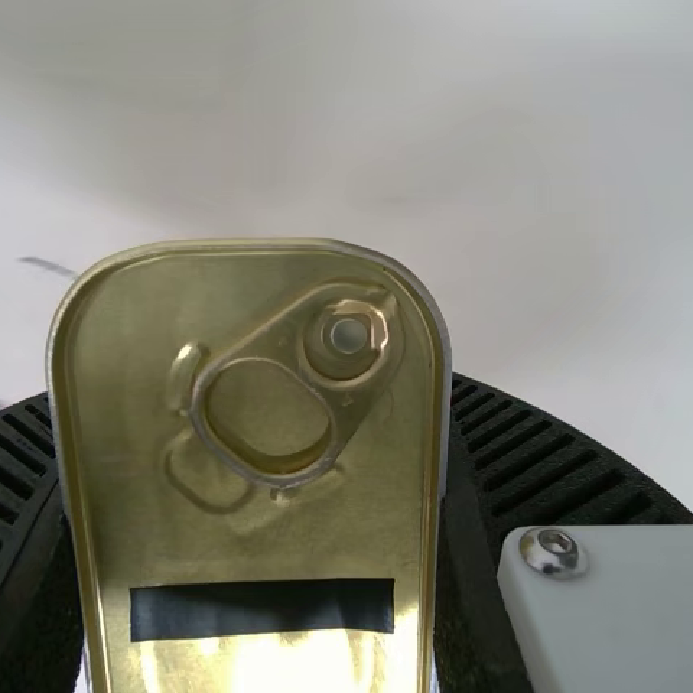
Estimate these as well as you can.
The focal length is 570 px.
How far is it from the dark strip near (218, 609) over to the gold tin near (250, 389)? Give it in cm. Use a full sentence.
Going straight from the dark strip near (218, 609) to the gold tin near (250, 389) covers 3.4 cm.
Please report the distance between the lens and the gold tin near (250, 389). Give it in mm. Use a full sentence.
Along the camera's viewing axis, the gold tin near (250, 389) is 77 mm out.
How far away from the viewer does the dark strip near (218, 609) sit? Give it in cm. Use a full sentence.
The dark strip near (218, 609) lies at roughly 8.3 cm from the camera.
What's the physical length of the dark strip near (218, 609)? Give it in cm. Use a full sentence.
The length of the dark strip near (218, 609) is about 3.8 cm.
